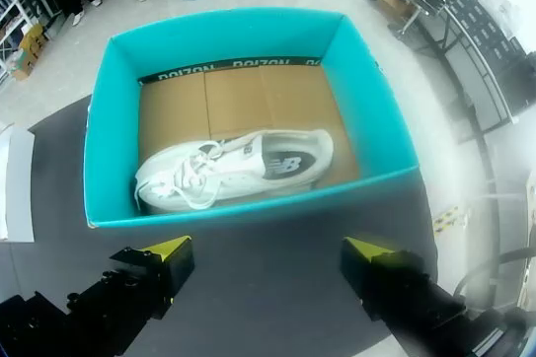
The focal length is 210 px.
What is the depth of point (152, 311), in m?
0.06
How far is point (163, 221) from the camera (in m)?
0.18
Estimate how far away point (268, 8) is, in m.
0.26
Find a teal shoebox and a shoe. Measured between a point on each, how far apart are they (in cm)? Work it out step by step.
Teal shoebox: at (242, 36), depth ≈ 30.8 cm
Shoe: at (193, 175), depth ≈ 25.2 cm
Difference in the image plane ≈ 23.8 cm
Depth difference = 30.8 - 25.2 = 5.6 cm
Distance = sqrt(difference in the image plane^2 + depth difference^2) = sqrt(23.8^2 + 5.6^2) = 24.4 cm
